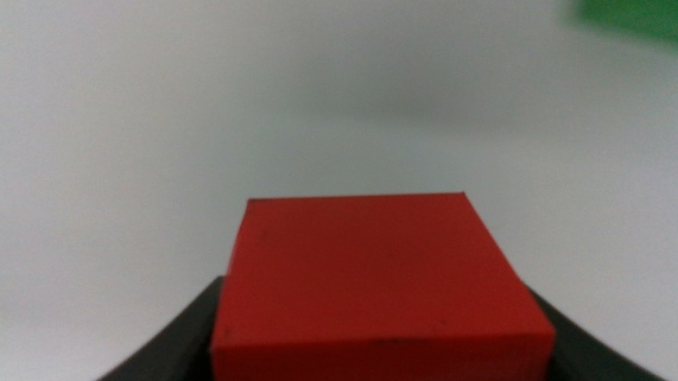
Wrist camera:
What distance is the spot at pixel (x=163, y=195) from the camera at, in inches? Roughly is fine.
Approximately 7 in.
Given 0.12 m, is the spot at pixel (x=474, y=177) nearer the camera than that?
No.
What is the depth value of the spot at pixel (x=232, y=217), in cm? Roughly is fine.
Approximately 19 cm.
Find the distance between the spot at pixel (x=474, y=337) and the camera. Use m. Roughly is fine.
Approximately 0.09 m.
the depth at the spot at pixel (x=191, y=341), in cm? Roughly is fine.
Approximately 9 cm.
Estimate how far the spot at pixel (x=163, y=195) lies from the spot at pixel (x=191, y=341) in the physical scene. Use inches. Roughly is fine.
Approximately 4 in.
